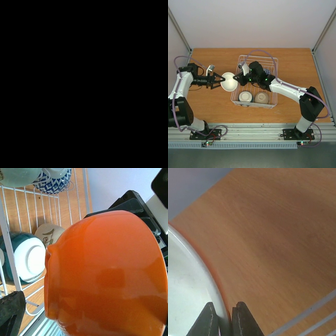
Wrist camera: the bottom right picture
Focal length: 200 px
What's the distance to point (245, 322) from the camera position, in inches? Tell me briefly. The camera is separated from point (245, 322) by 2.8in.
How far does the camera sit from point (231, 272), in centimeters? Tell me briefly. Measured from the camera, point (231, 272) is 36.9cm away.
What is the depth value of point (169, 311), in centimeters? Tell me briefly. Point (169, 311) is at a depth of 12.3cm.
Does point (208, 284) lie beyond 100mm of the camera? no
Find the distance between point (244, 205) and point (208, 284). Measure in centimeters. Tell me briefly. Straight-line distance, point (244, 205) to point (208, 284): 39.2cm.
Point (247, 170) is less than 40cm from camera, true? no
